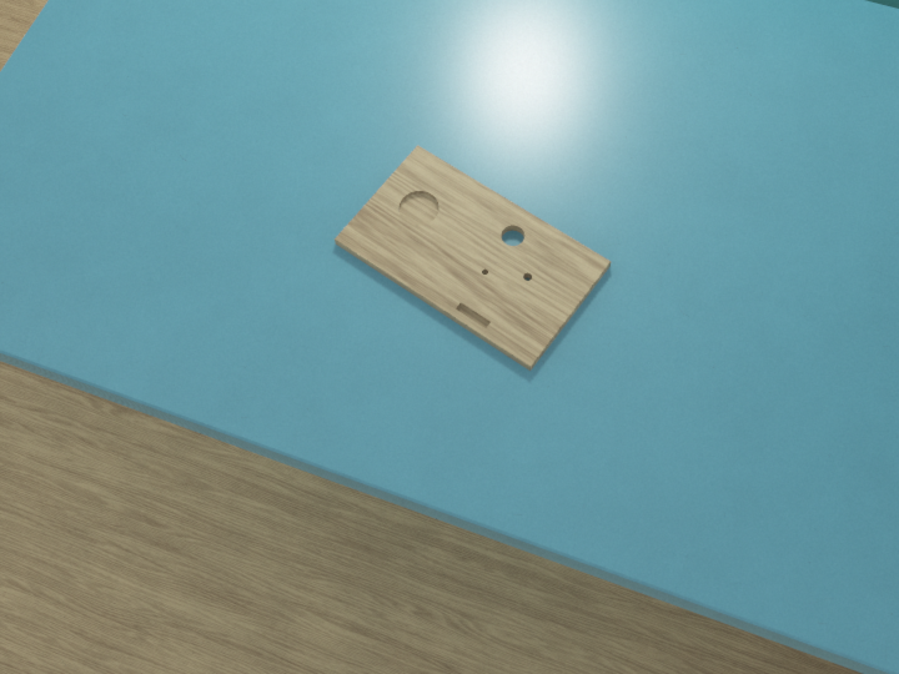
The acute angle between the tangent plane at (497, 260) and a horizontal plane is 0°.
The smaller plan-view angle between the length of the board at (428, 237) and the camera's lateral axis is 37°.
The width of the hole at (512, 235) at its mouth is 2 centimetres.
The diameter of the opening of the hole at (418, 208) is 3 centimetres.
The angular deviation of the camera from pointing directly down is 25°.
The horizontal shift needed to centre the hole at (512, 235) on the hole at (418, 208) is 8 centimetres.
